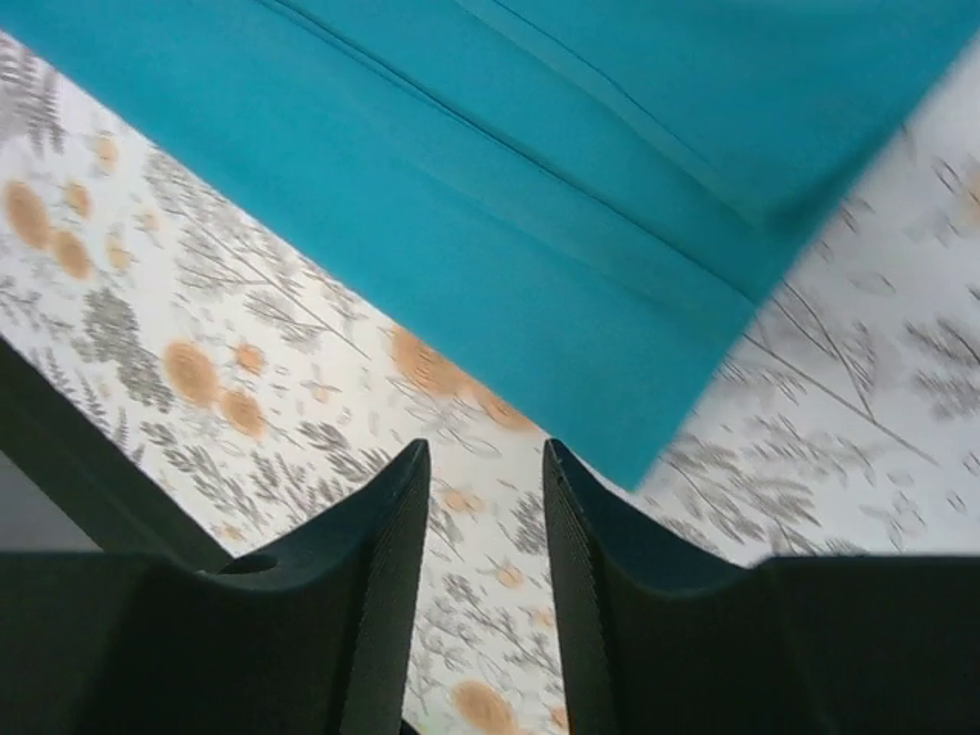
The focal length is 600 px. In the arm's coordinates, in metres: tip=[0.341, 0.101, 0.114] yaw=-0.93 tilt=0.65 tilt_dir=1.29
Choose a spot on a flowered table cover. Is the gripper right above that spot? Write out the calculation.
Flowered table cover: pixel (256, 389)
Going straight down, the gripper lands at: (595, 341)
Offset right in the image ≈ -0.191 m
Offset up in the image ≈ -0.055 m
Image right, in the arm's axes = (cos(yaw), sin(yaw)) = (cos(-0.93), sin(-0.93)) = (0.598, -0.802)
Image up, in the arm's axes = (-sin(yaw), cos(yaw)) = (0.802, 0.598)
Move = offset right · image right + offset up · image up = -0.191 · (0.598, -0.802) + (-0.055) · (0.802, 0.598) = (-0.158, 0.120) m
New position = tip + move = (0.341, 0.101) + (-0.158, 0.120) = (0.183, 0.221) m
Distance to move = √((-0.158)² + 0.120²) = 0.198 m
Lined up (within 0.02 m)? 0.198 ≥ 0.02, so no
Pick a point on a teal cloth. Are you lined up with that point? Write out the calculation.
Teal cloth: pixel (570, 187)
Going straight down, the gripper lands at: (595, 341)
Offset right in the image ≈ -0.012 m
Offset up in the image ≈ 0.056 m
Image right, in the arm's axes = (cos(yaw), sin(yaw)) = (cos(-0.93), sin(-0.93)) = (0.598, -0.802)
Image up, in the arm's axes = (-sin(yaw), cos(yaw)) = (0.802, 0.598)
Move = offset right · image right + offset up · image up = -0.012 · (0.598, -0.802) + 0.056 · (0.802, 0.598) = (0.038, 0.043) m
New position = tip + move = (0.341, 0.101) + (0.038, 0.043) = (0.379, 0.144) m
Distance to move = √(0.038² + 0.043²) = 0.057 m
Lined up (within 0.02 m)? 0.057 ≥ 0.02, so no
